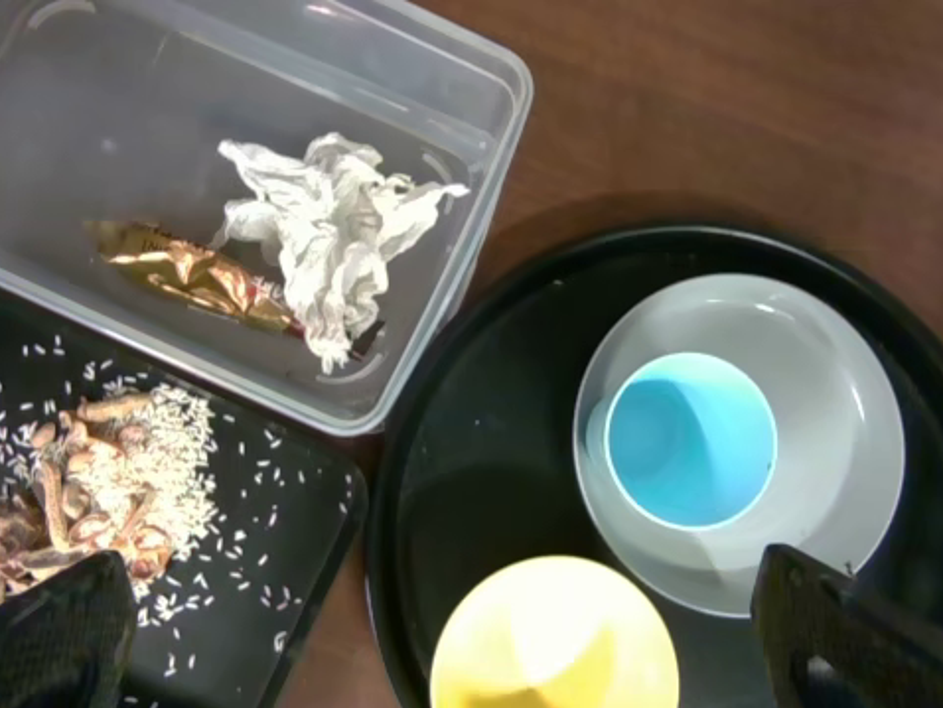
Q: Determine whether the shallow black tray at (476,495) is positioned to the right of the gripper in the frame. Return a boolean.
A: True
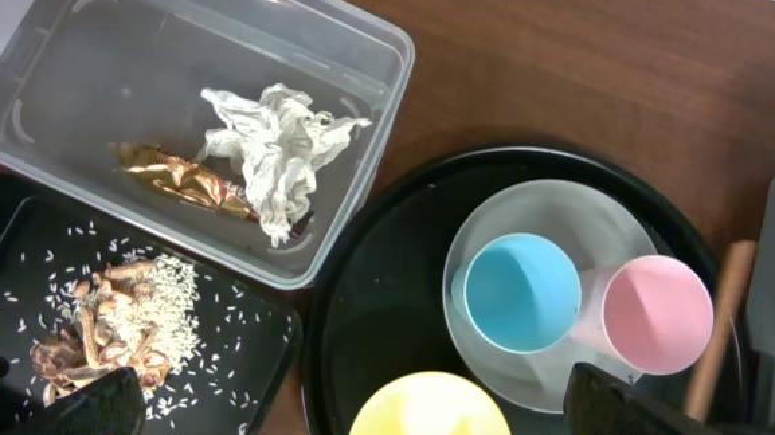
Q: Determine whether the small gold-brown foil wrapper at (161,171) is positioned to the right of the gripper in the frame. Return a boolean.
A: False
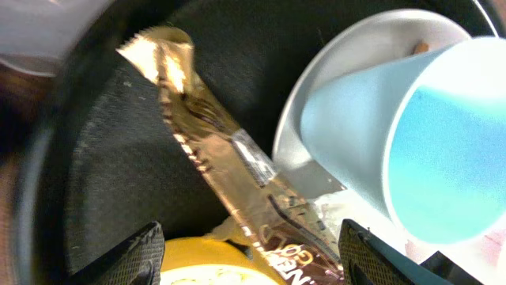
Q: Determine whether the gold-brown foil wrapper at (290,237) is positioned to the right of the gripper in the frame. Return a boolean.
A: True
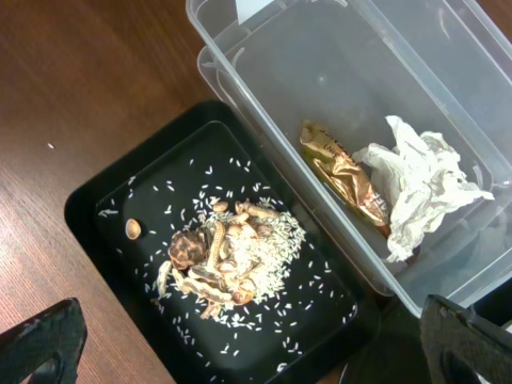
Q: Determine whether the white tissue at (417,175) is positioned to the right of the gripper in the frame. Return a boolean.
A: True
